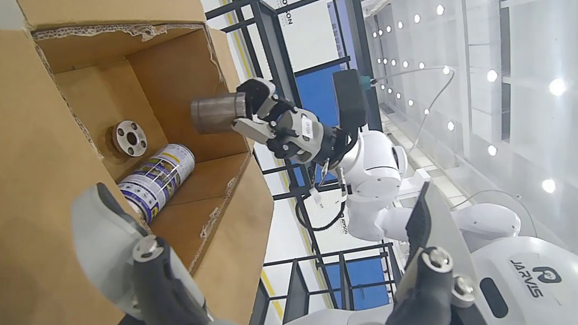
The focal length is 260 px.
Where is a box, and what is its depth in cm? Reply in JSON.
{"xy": [105, 6], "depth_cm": 20.3}
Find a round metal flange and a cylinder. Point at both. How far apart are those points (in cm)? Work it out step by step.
Round metal flange: pixel (130, 139), depth ≈ 38.4 cm
Cylinder: pixel (213, 115), depth ≈ 33.0 cm
Gap across the image ≈ 14.8 cm
Depth gap = 38.4 − 33.0 = 5.4 cm
Total distance = √(gap across the image² + depth gap²) = √(14.8² + 5.4²) = 15.8 cm
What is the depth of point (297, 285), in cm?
166.2
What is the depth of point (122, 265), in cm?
7.7
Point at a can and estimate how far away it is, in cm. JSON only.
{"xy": [153, 182], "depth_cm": 35.5}
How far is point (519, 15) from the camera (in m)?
3.60
